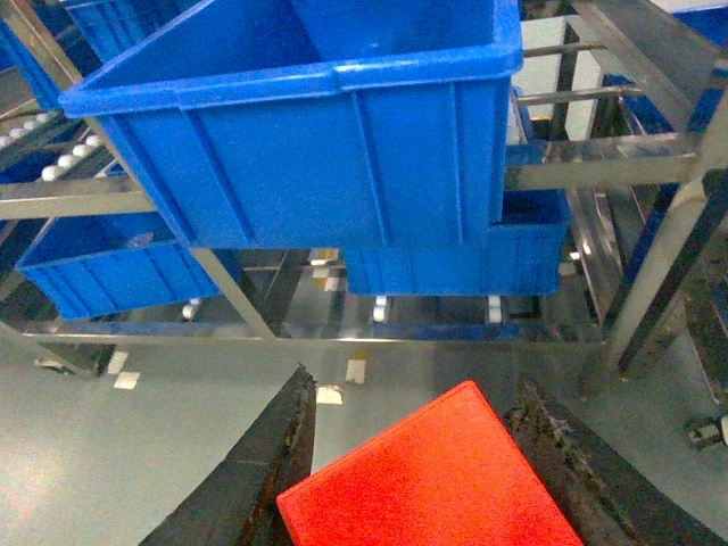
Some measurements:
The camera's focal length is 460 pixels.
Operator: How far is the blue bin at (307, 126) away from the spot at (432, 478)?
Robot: about 31.4 cm
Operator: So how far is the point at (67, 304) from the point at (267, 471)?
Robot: about 113.8 cm
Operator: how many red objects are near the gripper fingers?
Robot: Just one.
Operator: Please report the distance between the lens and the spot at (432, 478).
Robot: about 6.7 cm
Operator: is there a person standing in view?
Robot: No, there's nobody in view.
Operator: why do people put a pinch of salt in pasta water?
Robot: It seasons the pasta from the inside as it cooks.
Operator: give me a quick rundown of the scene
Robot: A metal rack or conveyor frame holds several blue plastic bins, with a large one in front near the top and others lower down. Below it is a plain greyish floor with a few small light-coloured patches. In the foreground, dark textured gripper fingers are on either side of a flat-faced red object.
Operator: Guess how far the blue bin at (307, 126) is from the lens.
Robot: about 33.9 cm
